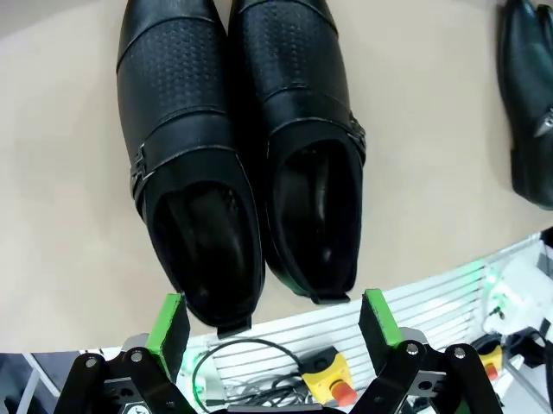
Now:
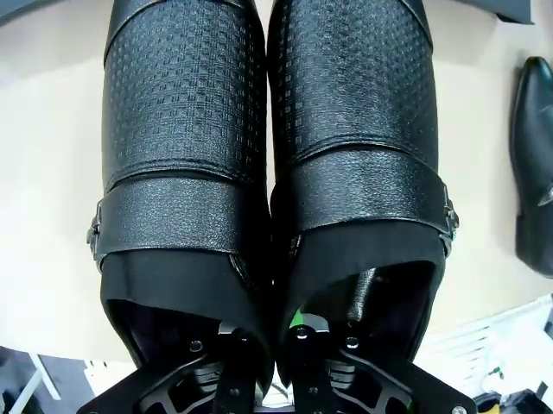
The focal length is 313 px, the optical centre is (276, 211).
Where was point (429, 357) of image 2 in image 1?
[428, 302]
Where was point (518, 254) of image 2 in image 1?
[515, 188]
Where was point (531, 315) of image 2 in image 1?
[525, 253]
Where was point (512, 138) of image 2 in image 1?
[502, 74]
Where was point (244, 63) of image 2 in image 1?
moved
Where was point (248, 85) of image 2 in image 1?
moved
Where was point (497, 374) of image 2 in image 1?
[497, 314]
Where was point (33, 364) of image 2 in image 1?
[28, 364]
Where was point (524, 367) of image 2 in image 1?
[523, 305]
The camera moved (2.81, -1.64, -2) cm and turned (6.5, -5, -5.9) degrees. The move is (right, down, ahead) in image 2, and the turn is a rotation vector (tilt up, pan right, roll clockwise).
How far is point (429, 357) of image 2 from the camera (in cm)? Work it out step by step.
Match in image 1: (428, 302)
Lens distortion: too large to triangulate
Estimated depth ≈ 53.6 cm
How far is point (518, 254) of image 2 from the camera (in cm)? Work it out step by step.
Match in image 1: (515, 188)
Lens distortion: too large to triangulate
Estimated depth ≈ 33.4 cm
